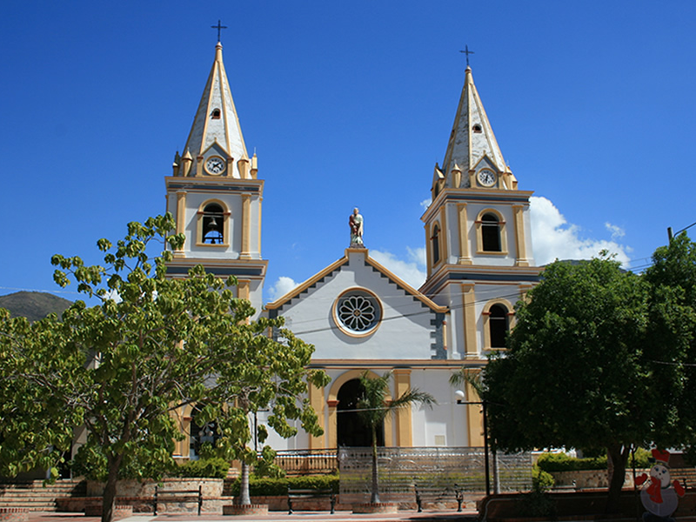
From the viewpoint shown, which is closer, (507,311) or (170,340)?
(170,340)

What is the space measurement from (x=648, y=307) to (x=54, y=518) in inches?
725

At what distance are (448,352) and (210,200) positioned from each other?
1342 cm

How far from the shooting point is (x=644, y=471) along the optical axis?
30561mm

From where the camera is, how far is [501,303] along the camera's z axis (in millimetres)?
36878

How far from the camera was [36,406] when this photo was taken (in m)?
14.7

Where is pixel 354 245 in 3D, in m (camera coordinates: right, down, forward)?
(0.32, -0.73, 37.20)

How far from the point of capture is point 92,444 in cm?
1540

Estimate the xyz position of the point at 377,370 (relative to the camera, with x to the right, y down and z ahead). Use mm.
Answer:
(1324, 4950, 34913)

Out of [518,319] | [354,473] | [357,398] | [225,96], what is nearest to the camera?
[518,319]

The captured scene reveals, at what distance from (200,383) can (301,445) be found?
1874cm

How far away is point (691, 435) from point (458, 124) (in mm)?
25571

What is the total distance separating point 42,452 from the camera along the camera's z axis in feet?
47.6

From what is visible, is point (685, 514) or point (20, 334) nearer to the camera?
point (20, 334)

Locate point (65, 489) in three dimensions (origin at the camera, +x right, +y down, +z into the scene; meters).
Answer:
(-10.56, 8.55, 29.21)

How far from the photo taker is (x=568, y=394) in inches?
738

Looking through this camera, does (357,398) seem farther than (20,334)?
Yes

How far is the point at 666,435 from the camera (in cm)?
1808

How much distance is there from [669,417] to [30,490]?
74.0ft

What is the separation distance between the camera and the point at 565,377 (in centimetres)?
1892

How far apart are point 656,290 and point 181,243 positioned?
38.8 ft

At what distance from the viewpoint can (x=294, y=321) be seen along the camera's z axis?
116 ft

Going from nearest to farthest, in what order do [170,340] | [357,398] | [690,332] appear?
[170,340] < [690,332] < [357,398]
